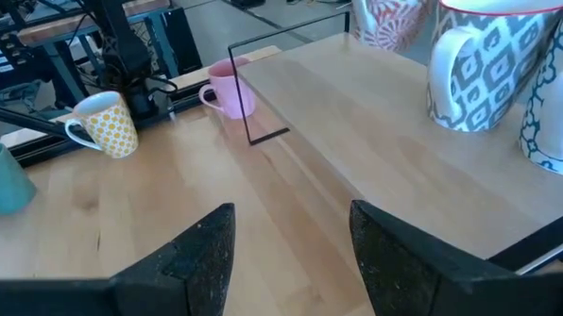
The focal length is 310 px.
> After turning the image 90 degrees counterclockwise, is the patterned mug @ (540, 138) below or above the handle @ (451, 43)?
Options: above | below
above
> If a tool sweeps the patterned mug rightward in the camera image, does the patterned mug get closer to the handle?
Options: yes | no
no
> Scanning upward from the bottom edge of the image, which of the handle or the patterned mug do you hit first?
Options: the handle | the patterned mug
the patterned mug
